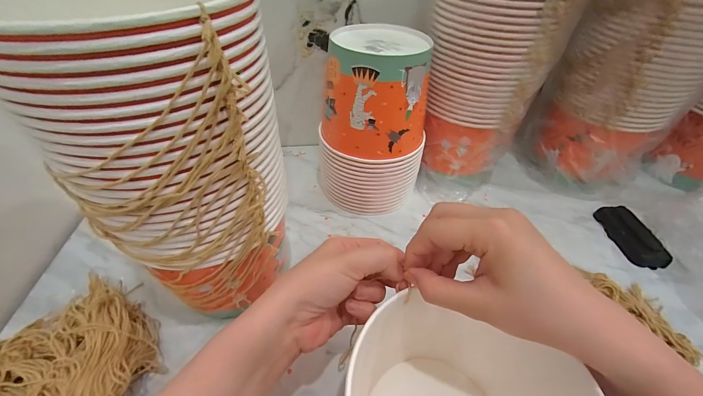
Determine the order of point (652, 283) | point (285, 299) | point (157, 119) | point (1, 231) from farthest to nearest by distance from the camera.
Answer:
1. point (652, 283)
2. point (1, 231)
3. point (285, 299)
4. point (157, 119)

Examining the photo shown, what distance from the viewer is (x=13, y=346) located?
293 millimetres

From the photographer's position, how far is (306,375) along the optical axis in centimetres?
31.4

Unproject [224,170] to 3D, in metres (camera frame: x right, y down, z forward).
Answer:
(-0.086, -0.019, 0.201)

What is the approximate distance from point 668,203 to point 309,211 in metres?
0.527

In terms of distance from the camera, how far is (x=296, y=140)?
59.6 centimetres

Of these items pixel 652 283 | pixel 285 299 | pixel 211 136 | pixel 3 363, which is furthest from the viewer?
pixel 652 283

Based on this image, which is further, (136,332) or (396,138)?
(396,138)

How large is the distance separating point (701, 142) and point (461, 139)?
41.1 centimetres

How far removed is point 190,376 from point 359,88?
12.44 inches

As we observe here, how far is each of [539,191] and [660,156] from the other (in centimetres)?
24.3

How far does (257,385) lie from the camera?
8.02 inches

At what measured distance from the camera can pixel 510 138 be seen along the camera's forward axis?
453 millimetres

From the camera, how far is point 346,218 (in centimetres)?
47.3

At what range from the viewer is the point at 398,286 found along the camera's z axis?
0.246 metres

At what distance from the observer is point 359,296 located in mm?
246

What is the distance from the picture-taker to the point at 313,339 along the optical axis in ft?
0.715

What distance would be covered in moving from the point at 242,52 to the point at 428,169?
0.379 metres

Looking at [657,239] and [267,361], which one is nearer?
[267,361]

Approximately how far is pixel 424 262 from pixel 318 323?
95 millimetres

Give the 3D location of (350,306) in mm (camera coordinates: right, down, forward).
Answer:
(-1, 89, 245)

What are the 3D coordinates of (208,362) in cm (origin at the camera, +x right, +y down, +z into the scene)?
(-9.4, 10.7, 19.4)
